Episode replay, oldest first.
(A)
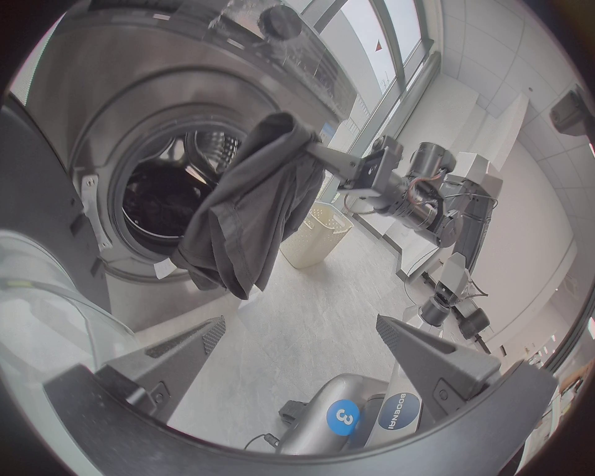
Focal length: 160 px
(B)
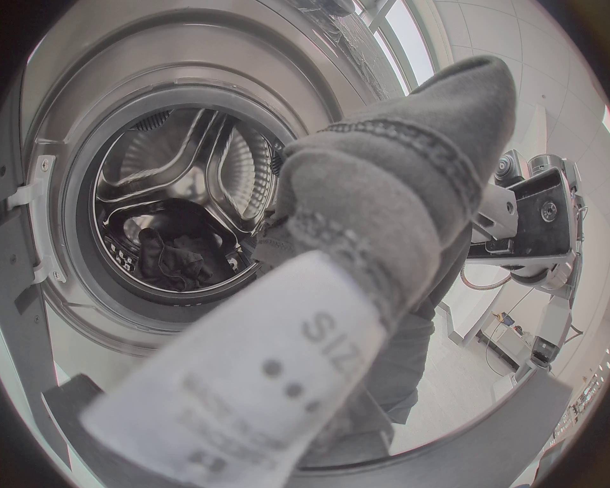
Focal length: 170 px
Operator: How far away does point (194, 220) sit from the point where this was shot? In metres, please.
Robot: 0.401
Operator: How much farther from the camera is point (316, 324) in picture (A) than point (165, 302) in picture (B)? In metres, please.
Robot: 0.537
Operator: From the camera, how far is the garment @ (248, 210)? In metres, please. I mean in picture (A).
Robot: 0.169
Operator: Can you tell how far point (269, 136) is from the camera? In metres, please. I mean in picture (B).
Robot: 0.164
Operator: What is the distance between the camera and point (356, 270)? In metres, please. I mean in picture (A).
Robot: 1.350
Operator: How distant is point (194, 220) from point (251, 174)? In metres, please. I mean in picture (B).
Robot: 0.217
